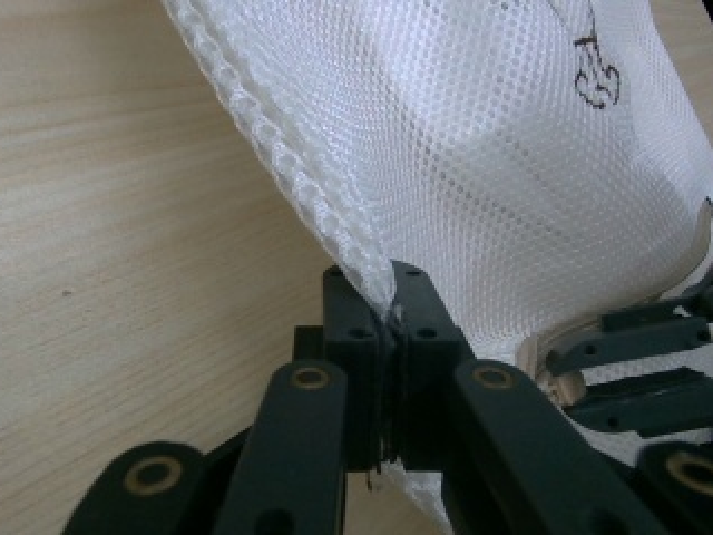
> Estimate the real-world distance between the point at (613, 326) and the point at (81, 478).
Looks like 15.0 cm.
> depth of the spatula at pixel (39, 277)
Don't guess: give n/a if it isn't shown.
n/a
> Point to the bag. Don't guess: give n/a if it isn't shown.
(328, 212)
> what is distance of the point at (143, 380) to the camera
Looks like 11.2 cm.
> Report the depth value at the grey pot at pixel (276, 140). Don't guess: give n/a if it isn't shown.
n/a
